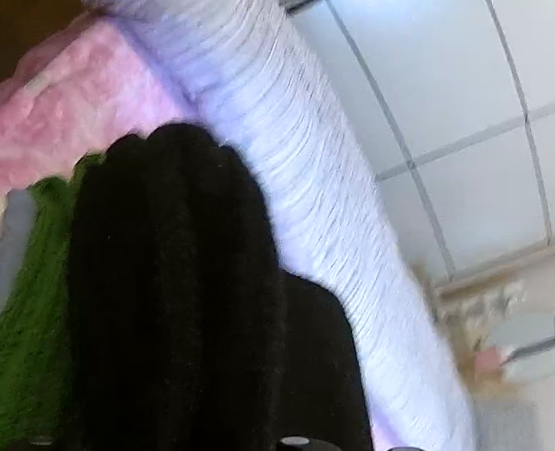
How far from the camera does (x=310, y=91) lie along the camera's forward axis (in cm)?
97.7

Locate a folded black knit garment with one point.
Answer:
[175, 297]

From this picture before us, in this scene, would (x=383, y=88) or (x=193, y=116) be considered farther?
(x=383, y=88)

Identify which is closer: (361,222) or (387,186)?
(361,222)

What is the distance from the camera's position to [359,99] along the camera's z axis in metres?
2.18

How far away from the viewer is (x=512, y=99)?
213.2cm

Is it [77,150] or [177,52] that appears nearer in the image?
[77,150]

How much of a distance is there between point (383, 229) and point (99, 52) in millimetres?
874

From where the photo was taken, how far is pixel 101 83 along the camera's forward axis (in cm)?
56.8

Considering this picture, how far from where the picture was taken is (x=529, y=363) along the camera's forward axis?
7.343 ft

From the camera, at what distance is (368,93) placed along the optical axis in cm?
215.7

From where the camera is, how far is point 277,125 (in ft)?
2.54

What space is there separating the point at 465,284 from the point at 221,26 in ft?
7.98

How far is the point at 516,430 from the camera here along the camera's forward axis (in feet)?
5.91

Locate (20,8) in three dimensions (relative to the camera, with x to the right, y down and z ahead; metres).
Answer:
(-0.806, -0.757, 1.439)

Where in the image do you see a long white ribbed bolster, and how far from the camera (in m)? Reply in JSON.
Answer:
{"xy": [291, 160], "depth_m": 0.802}

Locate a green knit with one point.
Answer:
[18,352]

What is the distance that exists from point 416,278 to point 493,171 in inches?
28.79

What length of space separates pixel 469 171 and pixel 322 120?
1.63 meters

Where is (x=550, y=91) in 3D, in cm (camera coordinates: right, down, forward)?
(129.6, -65.1, 208.9)
